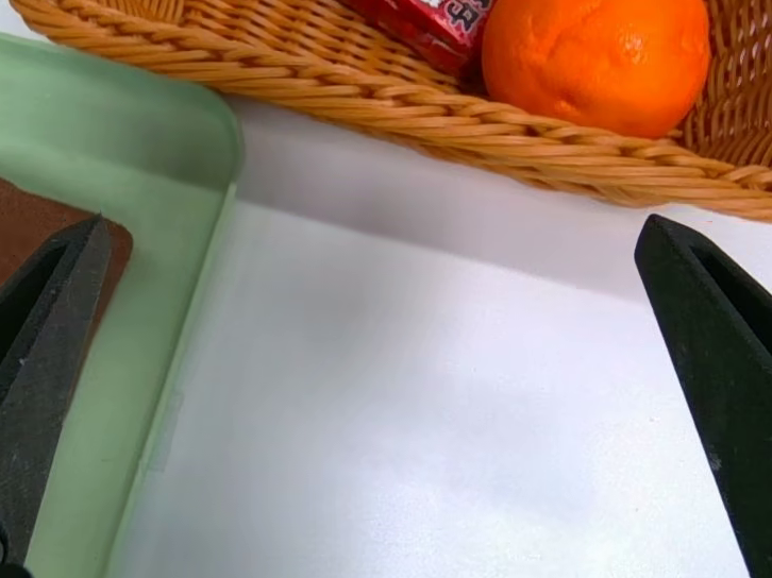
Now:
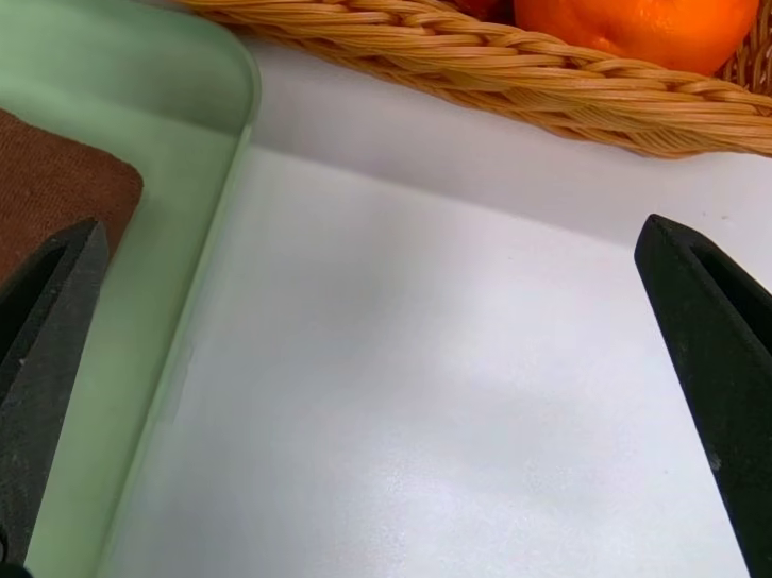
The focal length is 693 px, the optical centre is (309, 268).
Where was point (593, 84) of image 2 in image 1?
[552, 150]
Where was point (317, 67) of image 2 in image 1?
[299, 124]
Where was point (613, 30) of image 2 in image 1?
[572, 95]
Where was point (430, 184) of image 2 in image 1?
[408, 235]
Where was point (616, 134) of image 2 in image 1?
[582, 186]
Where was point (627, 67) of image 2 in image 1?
[584, 134]
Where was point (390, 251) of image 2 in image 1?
[371, 300]
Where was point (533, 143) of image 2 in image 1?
[506, 194]
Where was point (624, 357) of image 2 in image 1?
[598, 400]
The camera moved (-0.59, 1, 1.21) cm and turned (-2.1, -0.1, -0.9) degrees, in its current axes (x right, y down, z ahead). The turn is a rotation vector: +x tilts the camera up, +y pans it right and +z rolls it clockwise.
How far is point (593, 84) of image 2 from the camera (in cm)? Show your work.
In image 1: (552, 150)
Lens distortion: small
Without the rotation = (552, 150) rotated by (2.1, 0.1, 0.9) degrees = (557, 127)
Disparity in y = 127 - 84 = 43 px
Pixels from centre = 127 - 268 = -141 px
Depth = (focal length * move down - pixels from centre * move ahead) / disparity = (693 * 1 - (-141) * 1.21) / 43 = (693 - (-170.61)) / 43 = 863.61 / 43 = 20.1 cm
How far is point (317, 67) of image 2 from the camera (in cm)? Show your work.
In image 1: (299, 124)
Lens distortion: small
Without the rotation = (299, 124) rotated by (2.1, 0.1, 0.9) degrees = (303, 97)
Disparity in y = 97 - 67 = 30 px
Pixels from centre = 97 - 268 = -171 px
Depth = (focal length * move down - pixels from centre * move ahead) / disparity = (693 * 1 - (-171) * 1.21) / 30 = (693 - (-206.91)) / 30 = 899.91 / 30 = 30.0 cm
